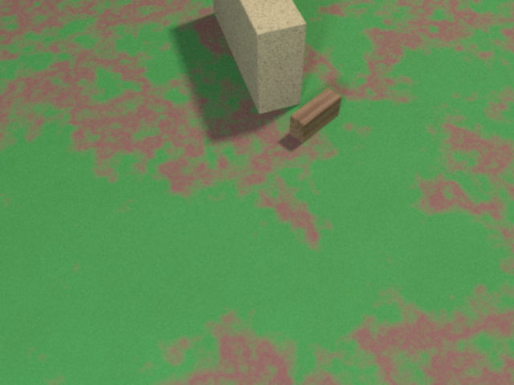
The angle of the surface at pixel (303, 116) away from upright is 90 degrees.
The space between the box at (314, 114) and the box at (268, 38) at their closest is 0.024 meters.
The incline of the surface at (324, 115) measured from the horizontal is 89 degrees.
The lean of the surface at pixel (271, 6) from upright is 90 degrees.
